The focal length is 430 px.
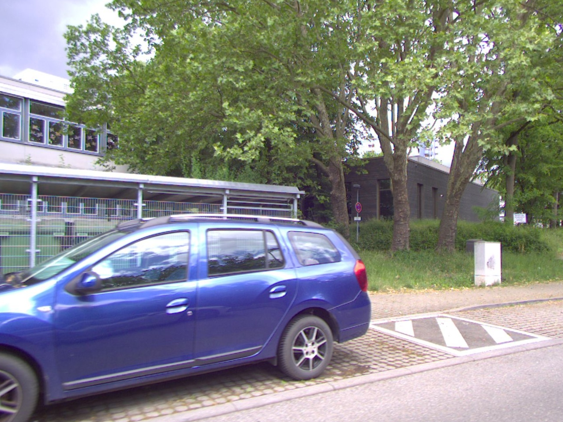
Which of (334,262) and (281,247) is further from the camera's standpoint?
(334,262)

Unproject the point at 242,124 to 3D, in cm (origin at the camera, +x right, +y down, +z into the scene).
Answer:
(-104, -220, 1163)

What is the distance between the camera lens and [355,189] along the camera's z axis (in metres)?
28.3

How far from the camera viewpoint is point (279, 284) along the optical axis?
3967 mm

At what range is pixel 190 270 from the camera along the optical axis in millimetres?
3666

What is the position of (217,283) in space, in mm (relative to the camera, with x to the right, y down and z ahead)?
(-553, 597, 3718)

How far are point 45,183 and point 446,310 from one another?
970 centimetres

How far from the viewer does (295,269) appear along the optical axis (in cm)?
423

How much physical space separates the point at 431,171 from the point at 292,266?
36.4 m

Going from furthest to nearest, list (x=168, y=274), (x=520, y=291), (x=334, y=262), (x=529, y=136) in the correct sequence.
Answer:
(x=529, y=136) → (x=520, y=291) → (x=334, y=262) → (x=168, y=274)

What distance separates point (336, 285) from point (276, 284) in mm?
746

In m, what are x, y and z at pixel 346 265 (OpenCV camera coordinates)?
(0.70, 0.56, 4.64)

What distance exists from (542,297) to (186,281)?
8285 mm

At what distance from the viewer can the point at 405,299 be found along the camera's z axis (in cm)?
827

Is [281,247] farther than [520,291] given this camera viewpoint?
No

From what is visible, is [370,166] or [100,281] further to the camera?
[370,166]

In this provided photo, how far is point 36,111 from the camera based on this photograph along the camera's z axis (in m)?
25.4

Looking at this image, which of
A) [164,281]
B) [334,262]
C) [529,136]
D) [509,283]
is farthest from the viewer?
[529,136]

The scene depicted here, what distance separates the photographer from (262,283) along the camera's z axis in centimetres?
391

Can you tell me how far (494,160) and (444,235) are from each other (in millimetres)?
19093

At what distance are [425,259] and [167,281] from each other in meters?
12.5

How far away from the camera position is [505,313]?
7.40m

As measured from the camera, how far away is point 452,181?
60.0 feet
